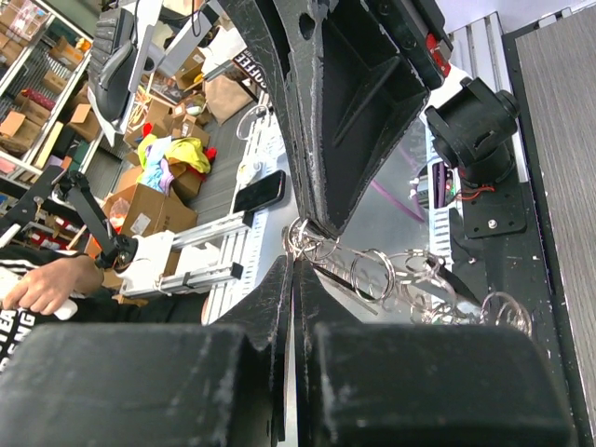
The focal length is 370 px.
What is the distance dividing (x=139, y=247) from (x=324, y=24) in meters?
0.829

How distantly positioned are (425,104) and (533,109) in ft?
1.415

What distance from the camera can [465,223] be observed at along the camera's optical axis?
0.475 metres

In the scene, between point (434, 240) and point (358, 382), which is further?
point (434, 240)

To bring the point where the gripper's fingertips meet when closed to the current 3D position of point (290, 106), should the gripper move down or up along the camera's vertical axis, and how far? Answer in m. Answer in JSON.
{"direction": "up", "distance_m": 0.067}

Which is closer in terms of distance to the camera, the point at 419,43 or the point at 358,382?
the point at 358,382

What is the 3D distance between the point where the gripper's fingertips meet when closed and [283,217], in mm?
568

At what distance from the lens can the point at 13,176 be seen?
282.1 cm

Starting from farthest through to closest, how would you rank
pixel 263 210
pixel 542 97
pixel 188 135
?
pixel 188 135 > pixel 263 210 > pixel 542 97

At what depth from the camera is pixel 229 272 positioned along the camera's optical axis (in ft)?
2.305

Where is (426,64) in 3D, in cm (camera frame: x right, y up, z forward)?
(5.4, 6.8, 15.6)

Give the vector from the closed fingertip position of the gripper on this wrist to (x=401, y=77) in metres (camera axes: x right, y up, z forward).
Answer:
(0.048, 0.082, 0.012)

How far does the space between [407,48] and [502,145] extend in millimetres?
336

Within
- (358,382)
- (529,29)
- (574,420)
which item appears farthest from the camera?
(529,29)

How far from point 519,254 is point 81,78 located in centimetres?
407.7

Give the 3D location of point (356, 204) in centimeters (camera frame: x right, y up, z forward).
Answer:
(2.4, 0.8, 15.5)

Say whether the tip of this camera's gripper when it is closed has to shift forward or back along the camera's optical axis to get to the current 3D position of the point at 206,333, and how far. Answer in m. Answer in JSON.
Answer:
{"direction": "back", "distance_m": 0.115}

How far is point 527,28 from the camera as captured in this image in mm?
571

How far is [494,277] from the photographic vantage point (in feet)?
1.407

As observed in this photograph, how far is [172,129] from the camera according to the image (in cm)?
302.0

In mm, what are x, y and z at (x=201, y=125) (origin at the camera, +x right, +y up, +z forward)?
(-843, 843, 3134)

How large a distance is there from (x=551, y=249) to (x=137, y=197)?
219.4 cm

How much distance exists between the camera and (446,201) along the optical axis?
1.683 feet

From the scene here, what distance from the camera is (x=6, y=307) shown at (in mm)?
717

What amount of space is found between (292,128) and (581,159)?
43.5 cm

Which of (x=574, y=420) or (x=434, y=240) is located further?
(x=434, y=240)

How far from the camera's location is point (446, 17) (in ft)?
2.088
